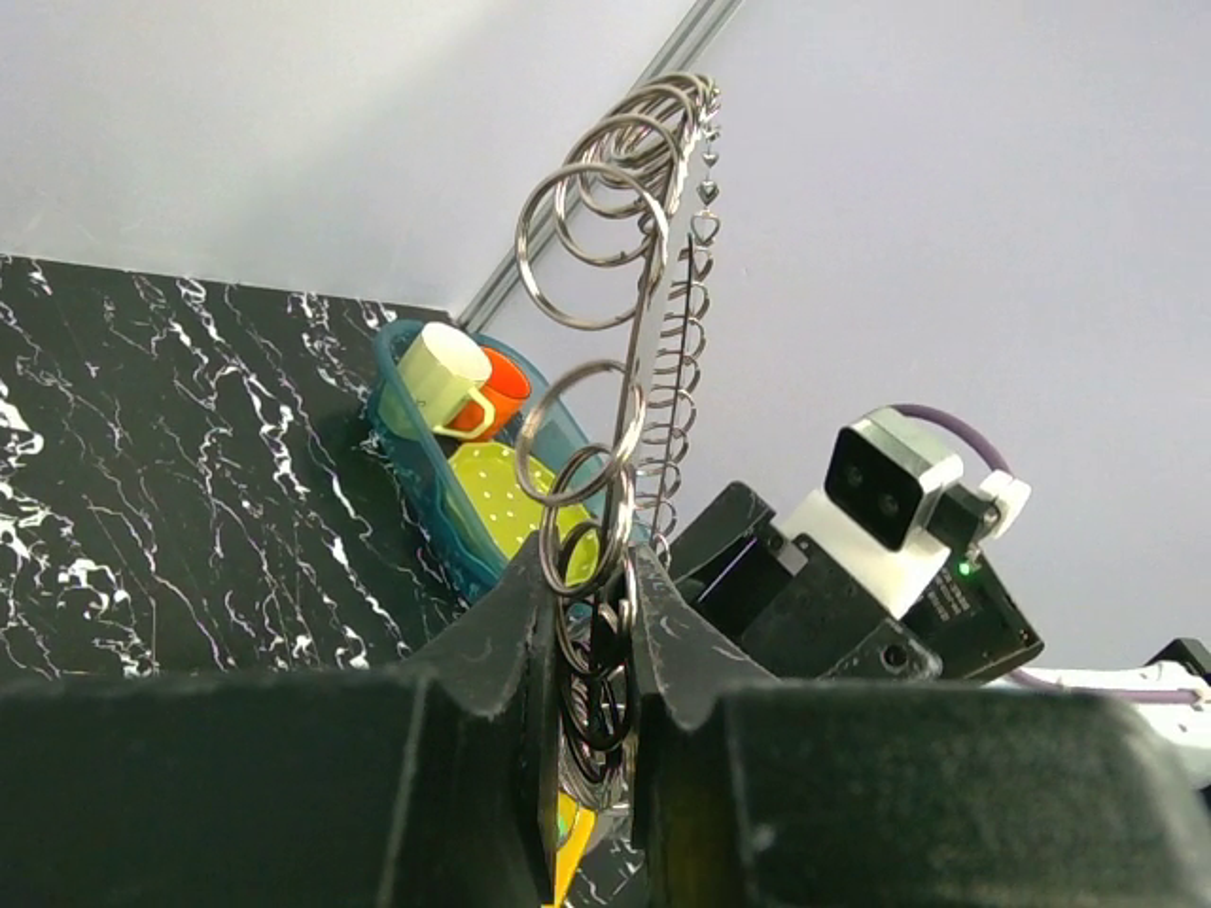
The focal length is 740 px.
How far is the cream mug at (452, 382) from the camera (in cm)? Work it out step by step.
Actual size ≈ 11.8 cm
Edge pixels: (423, 330), (480, 432)
Size in the image = √((480 − 423)² + (432 − 330)²) = 117 px
Depth = focal length × actual size ÷ size in the image = 740 × 11.8 ÷ 117 = 74.6 cm
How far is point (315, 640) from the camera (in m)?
0.56
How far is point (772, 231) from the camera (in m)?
0.87
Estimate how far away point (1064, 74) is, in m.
0.71
